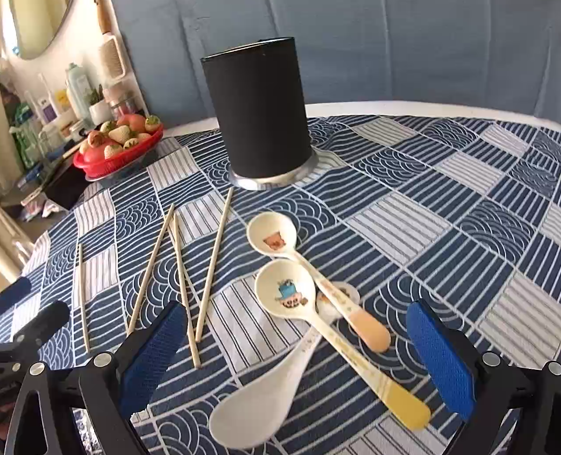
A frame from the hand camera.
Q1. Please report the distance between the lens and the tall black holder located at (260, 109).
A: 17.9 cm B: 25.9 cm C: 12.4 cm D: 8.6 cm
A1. B

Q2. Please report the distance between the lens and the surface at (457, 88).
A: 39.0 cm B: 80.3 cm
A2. A

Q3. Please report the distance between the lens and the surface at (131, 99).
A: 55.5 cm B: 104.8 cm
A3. A

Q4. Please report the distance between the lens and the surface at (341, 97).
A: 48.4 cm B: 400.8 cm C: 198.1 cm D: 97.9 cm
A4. A

